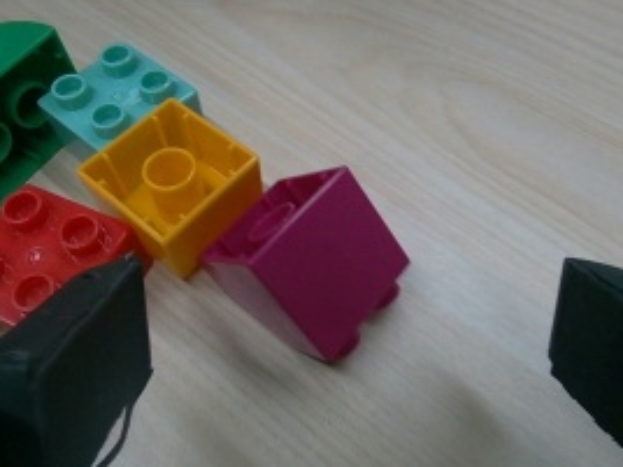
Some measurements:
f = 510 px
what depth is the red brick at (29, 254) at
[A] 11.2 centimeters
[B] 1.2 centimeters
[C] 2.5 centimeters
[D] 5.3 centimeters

A

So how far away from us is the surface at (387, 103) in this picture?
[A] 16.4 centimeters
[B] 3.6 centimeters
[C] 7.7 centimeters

A

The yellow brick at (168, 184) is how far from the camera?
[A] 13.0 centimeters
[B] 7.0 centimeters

A

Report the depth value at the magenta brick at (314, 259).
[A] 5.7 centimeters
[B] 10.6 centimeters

B

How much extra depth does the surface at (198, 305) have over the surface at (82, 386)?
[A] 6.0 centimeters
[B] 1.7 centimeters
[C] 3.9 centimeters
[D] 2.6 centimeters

A

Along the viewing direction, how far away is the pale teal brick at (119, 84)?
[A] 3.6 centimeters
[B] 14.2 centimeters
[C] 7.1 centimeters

B

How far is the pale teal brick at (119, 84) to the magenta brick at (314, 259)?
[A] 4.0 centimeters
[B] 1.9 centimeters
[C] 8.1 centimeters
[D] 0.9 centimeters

C

